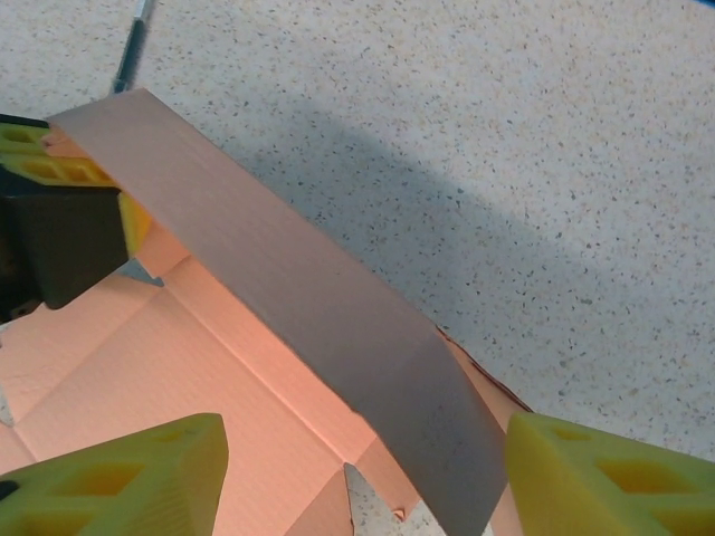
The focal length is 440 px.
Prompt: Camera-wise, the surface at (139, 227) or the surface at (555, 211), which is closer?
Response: The surface at (139, 227).

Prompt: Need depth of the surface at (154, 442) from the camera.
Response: 77 millimetres.

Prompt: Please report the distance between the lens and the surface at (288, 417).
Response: 220 millimetres.

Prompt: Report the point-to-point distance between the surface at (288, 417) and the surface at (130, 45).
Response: 309 millimetres.

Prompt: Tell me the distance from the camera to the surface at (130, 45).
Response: 335 millimetres.

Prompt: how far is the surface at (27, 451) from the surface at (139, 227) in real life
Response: 143 millimetres.

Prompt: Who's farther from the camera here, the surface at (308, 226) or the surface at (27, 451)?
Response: The surface at (27, 451).

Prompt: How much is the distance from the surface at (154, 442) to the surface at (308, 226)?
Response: 78 millimetres.

